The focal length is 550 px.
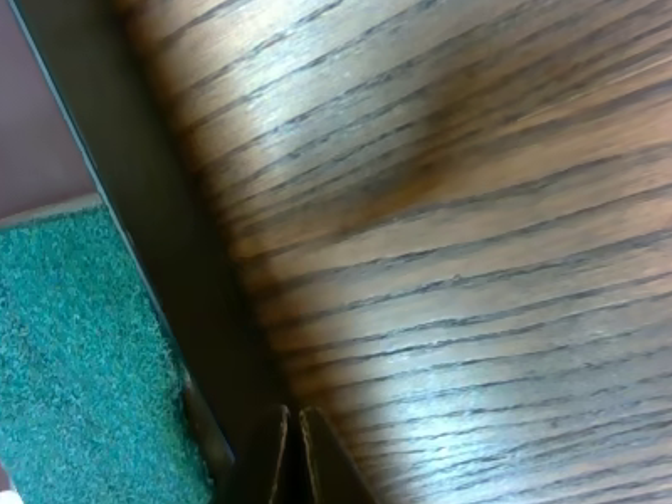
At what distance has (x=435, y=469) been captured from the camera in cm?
14.1

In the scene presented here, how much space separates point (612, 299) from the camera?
11.8cm

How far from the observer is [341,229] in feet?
0.40

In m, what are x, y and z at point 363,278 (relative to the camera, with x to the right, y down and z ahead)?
(0.006, 0.006, 0.124)

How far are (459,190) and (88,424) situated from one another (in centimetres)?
9.4

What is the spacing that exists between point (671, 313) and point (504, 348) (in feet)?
0.11

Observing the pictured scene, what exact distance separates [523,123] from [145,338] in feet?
0.28

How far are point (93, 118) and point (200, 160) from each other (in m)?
0.03

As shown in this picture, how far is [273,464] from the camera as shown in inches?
2.83

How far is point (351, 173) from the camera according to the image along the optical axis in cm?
11.6

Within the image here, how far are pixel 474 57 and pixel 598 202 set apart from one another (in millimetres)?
38

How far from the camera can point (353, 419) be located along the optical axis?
0.455 feet

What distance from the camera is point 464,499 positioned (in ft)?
0.47

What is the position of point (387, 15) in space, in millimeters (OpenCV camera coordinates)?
(10, -45, 104)

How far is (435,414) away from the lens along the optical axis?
135 mm

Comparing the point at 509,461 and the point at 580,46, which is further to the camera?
the point at 509,461

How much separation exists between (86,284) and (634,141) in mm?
109

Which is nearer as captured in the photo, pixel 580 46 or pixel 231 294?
pixel 580 46

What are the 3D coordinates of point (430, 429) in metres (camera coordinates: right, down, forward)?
(0.023, 0.043, 0.137)

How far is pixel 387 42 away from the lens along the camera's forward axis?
10.6 centimetres
